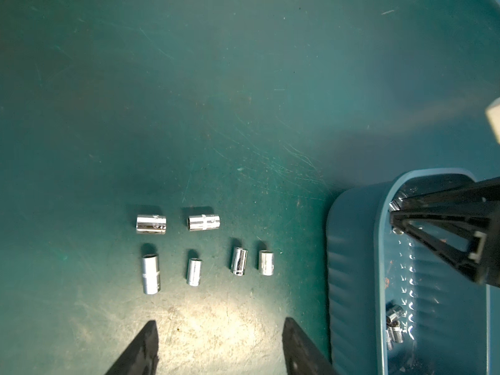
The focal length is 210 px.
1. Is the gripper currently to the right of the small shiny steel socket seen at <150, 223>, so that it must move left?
Yep.
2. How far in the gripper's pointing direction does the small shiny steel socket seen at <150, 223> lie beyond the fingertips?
Around 2.6 inches forward.
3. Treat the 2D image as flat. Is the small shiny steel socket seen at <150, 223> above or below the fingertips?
In the 2D image, the small shiny steel socket seen at <150, 223> is above the fingertips.
